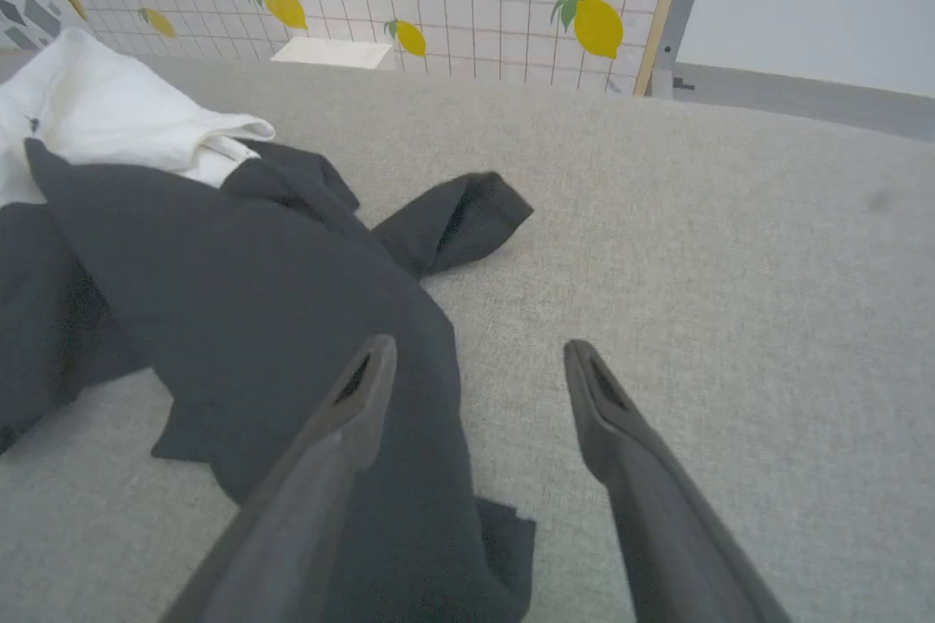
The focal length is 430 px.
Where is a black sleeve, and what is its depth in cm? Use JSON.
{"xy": [449, 228], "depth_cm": 19.4}
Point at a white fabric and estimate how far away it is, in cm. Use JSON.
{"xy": [111, 113], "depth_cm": 23.0}
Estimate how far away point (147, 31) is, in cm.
93.6
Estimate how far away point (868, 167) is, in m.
0.252
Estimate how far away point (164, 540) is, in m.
0.152
